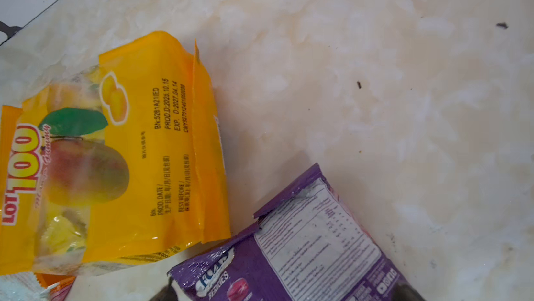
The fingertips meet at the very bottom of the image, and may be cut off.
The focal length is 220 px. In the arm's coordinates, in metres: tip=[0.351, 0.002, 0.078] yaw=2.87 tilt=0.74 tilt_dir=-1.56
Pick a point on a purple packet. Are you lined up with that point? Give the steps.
Purple packet: at (289, 292)
Where the gripper would land if lowered vertically: (293, 280)
Offset right in the picture ≈ -0.003 m
Offset up in the picture ≈ -0.006 m
Picture right, in the arm's axes = (cos(yaw), sin(yaw)) = (cos(2.87), sin(2.87)) = (-0.963, 0.268)
Picture up, in the arm's axes = (-sin(yaw), cos(yaw)) = (-0.268, -0.963)
Move = offset right * picture right + offset up * picture up = -0.003 * (-0.963, 0.268) + (-0.006) * (-0.268, -0.963) = (0.004, 0.005) m
Target = tip + move = (0.351, 0.002) + (0.004, 0.005) = (0.355, 0.007) m
Distance to move = sqrt(0.004^2 + 0.005^2) = 0.006 m
Lined up (within 0.02 m)? 0.006 < 0.02, so yes
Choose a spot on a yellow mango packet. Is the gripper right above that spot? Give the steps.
Yellow mango packet: at (112, 193)
Where the gripper would land if lowered vertically: (293, 280)
Offset right in the picture ≈ -0.103 m
Offset up in the picture ≈ 0.046 m
Picture right, in the arm's axes = (cos(yaw), sin(yaw)) = (cos(2.87), sin(2.87)) = (-0.963, 0.268)
Picture up, in the arm's axes = (-sin(yaw), cos(yaw)) = (-0.268, -0.963)
Move = offset right * picture right + offset up * picture up = -0.103 * (-0.963, 0.268) + 0.046 * (-0.268, -0.963) = (0.087, -0.072) m
Target = tip + move = (0.351, 0.002) + (0.087, -0.072) = (0.438, -0.070) m
Distance to move = sqrt(0.087^2 + (-0.072)^2) = 0.113 m
Lined up (within 0.02 m)? 0.113 >= 0.02, so no
